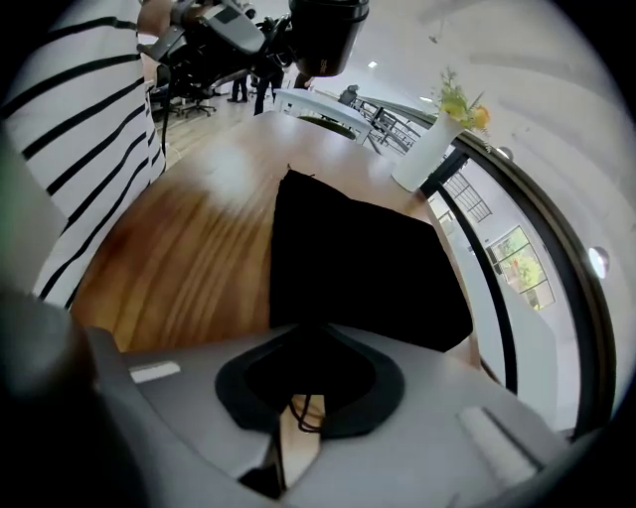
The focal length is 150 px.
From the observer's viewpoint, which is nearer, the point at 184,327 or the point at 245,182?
the point at 184,327

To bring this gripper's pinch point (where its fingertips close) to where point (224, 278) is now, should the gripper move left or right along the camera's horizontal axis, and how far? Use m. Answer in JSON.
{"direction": "left", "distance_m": 0.078}

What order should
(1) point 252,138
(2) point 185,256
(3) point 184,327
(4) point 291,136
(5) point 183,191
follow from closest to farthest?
(3) point 184,327 → (2) point 185,256 → (5) point 183,191 → (1) point 252,138 → (4) point 291,136

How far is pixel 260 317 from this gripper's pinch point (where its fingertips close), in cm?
5.2

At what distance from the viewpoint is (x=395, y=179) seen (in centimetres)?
39.4

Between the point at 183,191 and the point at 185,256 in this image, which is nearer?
the point at 185,256

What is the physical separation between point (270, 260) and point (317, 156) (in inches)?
10.95

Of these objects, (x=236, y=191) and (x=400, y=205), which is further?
(x=400, y=205)

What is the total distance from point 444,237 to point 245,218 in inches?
17.94

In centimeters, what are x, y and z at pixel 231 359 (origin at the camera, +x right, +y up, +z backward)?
(-3.9, -5.1, -5.6)

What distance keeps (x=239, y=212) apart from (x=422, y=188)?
0.685 meters

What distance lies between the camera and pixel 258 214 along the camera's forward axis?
0.179 meters

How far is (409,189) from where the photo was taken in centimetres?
38.1

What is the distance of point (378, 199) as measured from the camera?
0.290m

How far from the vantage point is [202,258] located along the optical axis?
0.425 feet

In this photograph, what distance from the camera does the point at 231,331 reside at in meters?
0.110

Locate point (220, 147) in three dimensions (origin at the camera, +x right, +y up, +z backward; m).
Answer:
(-0.181, 0.198, -0.227)

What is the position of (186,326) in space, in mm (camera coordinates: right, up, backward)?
(-108, -64, -96)

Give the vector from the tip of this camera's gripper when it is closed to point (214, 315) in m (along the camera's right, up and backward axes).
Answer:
(-0.079, -0.002, -0.003)

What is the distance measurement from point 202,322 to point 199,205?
137 mm

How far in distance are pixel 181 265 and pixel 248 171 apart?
0.175 m

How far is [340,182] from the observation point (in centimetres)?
27.8

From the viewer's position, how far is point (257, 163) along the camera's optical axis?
0.766 feet

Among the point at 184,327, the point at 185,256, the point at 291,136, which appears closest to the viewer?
the point at 184,327

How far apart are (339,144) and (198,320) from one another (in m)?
0.516

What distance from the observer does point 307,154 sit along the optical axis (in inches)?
11.85
